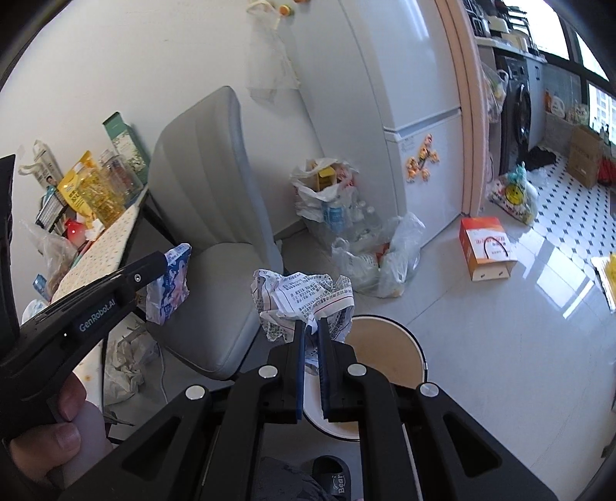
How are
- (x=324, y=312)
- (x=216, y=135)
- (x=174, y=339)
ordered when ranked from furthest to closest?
(x=174, y=339), (x=216, y=135), (x=324, y=312)

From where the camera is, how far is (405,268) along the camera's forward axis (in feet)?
2.259

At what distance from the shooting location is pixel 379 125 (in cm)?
63.3

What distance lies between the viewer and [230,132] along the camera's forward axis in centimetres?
42.7

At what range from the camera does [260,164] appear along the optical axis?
1.025 metres

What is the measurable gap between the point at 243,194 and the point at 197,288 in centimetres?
32.8

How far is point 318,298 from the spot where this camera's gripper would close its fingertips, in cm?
1.8

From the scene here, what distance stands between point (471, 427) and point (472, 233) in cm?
101.5

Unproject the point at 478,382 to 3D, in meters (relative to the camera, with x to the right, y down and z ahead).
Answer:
(0.571, 0.393, 0.565)

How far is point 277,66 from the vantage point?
0.747 meters

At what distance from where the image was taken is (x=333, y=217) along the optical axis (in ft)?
2.900

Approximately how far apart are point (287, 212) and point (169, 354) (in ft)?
3.444

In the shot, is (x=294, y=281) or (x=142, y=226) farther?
(x=142, y=226)

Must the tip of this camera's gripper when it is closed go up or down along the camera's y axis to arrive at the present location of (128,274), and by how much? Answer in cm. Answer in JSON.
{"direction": "up", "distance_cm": 3.0}

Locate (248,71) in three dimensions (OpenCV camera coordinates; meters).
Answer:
(-0.250, -0.813, 0.729)

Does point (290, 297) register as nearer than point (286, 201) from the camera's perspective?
Yes

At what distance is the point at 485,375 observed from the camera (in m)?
0.567

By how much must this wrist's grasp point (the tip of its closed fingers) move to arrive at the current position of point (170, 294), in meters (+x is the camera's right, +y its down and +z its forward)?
(-0.117, -0.011, 0.046)

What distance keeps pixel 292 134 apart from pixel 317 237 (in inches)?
21.06

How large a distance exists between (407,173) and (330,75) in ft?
1.418

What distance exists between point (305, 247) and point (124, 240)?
95.3 centimetres

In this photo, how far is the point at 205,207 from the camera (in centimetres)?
68.8

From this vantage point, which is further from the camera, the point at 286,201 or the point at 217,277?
the point at 286,201

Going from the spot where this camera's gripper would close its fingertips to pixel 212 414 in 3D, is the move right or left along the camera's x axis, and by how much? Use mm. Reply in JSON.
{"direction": "left", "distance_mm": 31}

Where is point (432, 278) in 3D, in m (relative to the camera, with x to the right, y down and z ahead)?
(0.516, 0.058, 0.884)

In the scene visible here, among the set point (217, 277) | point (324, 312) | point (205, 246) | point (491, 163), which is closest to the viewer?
point (324, 312)

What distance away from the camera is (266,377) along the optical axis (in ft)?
0.234
